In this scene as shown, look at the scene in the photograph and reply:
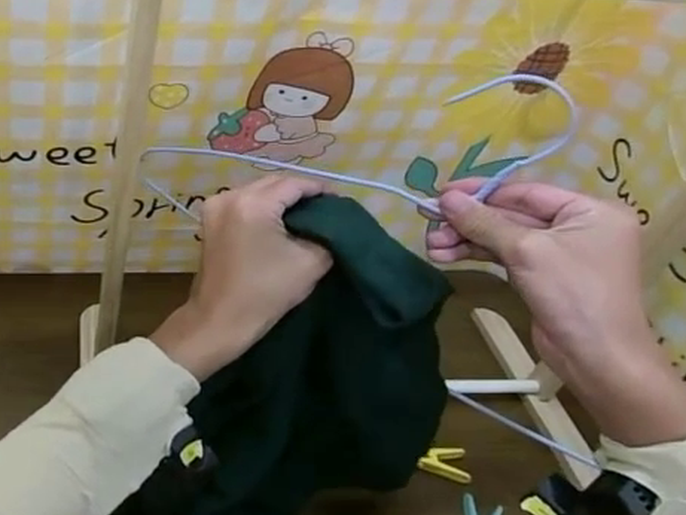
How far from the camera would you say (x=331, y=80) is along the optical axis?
605 mm

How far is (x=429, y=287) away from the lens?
465mm

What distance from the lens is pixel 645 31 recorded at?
68.9 cm

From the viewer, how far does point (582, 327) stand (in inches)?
15.10

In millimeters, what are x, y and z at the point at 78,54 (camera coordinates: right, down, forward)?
(-184, -159, 477)

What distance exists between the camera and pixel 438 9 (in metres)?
0.58

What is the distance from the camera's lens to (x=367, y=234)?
0.45 m

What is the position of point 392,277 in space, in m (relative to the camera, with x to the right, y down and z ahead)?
(0.026, 0.012, 0.433)

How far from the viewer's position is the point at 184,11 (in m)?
0.49

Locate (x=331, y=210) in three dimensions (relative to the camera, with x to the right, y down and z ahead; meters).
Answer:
(-0.007, -0.032, 0.451)

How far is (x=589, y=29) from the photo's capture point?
66.9 centimetres

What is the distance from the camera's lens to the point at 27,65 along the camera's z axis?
0.47 metres
